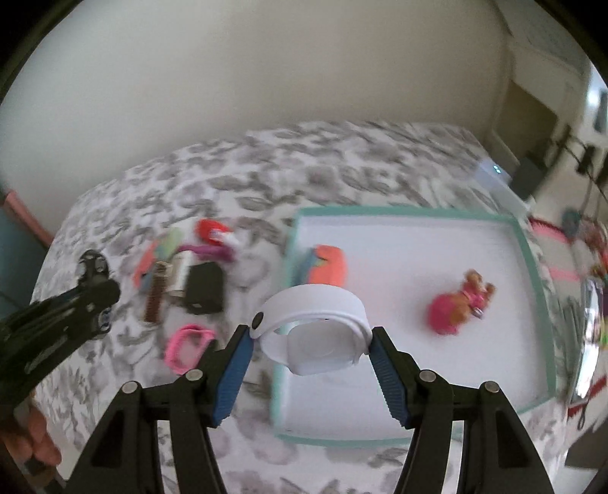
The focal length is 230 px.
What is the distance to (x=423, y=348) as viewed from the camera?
193 mm

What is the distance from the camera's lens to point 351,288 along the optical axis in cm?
23.4

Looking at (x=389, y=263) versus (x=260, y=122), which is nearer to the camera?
(x=389, y=263)

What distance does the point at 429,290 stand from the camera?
22.0 cm

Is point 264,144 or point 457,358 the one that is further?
point 264,144

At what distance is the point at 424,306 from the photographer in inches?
8.37

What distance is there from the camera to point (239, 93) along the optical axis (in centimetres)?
38.7

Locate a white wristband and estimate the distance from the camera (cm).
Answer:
(315,334), 12.5 cm

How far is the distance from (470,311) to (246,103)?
1.786ft

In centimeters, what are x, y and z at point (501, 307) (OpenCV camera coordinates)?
(21.7, 4.5, 19.5)

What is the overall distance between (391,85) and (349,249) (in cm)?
39.6

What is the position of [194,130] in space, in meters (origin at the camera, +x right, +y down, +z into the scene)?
(-0.279, -0.337, 0.452)

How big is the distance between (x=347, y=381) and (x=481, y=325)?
0.501ft

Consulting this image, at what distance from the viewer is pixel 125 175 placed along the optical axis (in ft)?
1.56

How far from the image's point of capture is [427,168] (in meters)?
0.31

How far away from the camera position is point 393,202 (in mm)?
287

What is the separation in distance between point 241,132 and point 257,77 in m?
0.13
